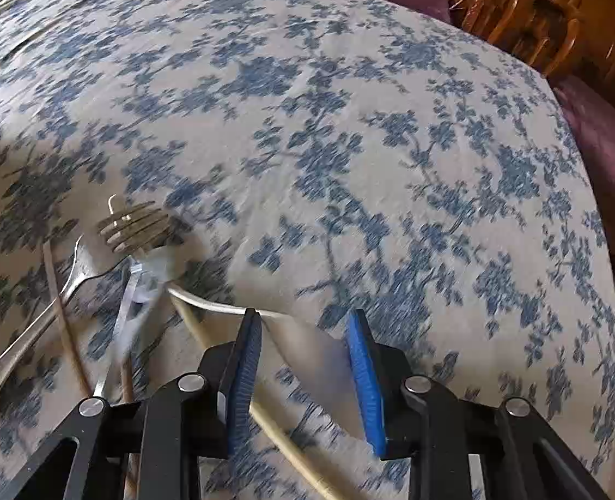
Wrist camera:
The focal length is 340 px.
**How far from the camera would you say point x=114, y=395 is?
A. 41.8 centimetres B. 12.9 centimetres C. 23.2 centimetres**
B

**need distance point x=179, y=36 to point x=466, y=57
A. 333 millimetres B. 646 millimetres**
A

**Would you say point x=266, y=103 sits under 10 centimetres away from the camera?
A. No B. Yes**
A

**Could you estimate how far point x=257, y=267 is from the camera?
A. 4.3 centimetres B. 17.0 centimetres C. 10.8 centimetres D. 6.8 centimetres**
B

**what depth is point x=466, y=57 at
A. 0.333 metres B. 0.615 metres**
A

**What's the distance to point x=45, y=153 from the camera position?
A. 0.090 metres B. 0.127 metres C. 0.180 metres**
C

